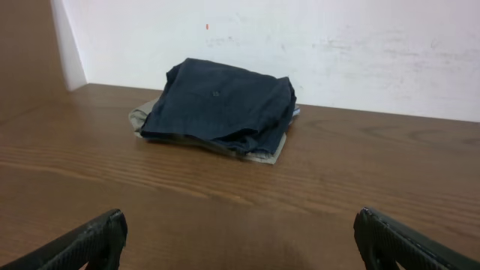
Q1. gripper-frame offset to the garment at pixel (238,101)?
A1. left: 0.5 centimeters / down: 6.4 centimeters / forward: 34.2 centimeters

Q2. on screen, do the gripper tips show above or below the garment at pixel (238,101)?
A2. below

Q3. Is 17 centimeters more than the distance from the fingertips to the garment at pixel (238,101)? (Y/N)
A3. N

